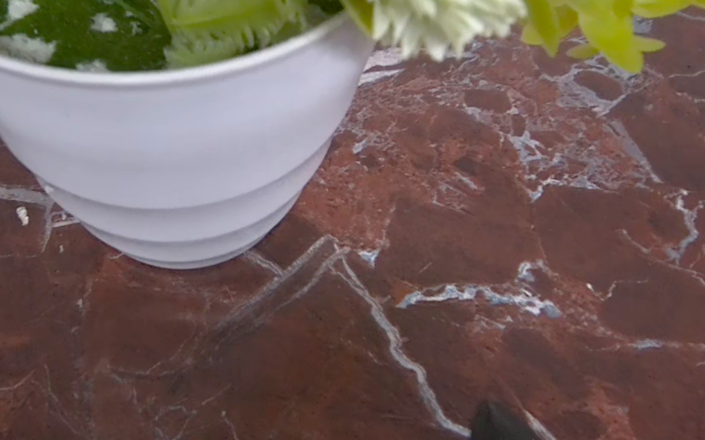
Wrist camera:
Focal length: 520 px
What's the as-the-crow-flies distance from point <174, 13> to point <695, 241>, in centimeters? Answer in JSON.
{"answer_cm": 21.8}
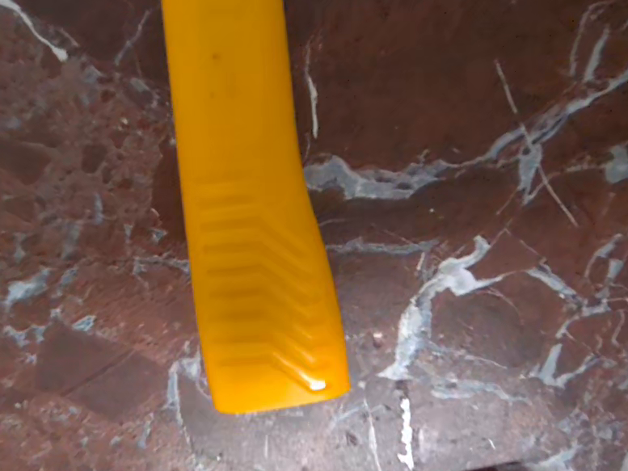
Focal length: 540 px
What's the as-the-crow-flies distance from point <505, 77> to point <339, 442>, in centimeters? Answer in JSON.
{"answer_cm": 9.8}
